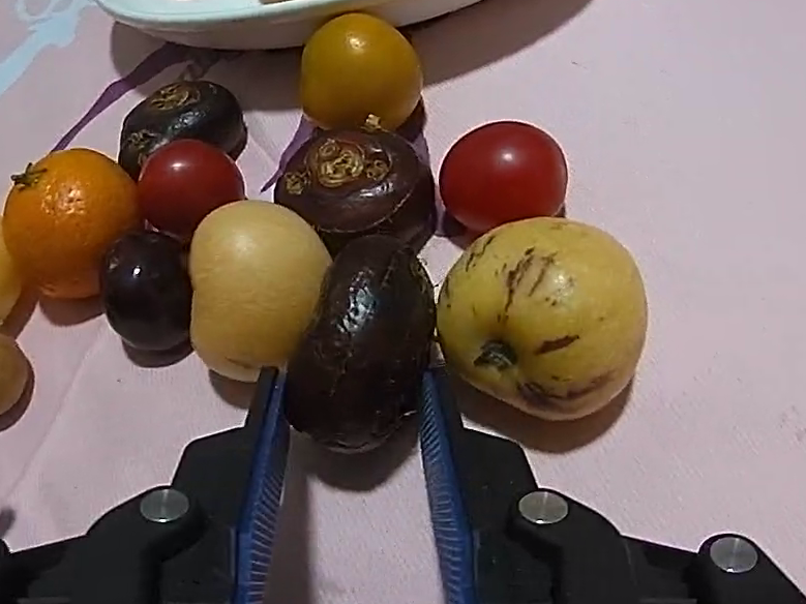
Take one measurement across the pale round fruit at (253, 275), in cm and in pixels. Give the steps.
True size ~ 4.0 cm
Edge pixels: (221, 376), (276, 205)
Size in the image = sqrt((276 - 221)**2 + (376 - 205)**2) = 180 px
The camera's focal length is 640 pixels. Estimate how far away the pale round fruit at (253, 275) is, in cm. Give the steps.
Depth = focal length * true size / size in the image = 640 * 4.0 / 180 = 14.2 cm
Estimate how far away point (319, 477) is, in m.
0.13
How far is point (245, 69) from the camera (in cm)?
23.8
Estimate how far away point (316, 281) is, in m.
0.14
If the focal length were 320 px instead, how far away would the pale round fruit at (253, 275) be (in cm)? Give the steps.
Depth = focal length * true size / size in the image = 320 * 4.0 / 180 = 7.1 cm
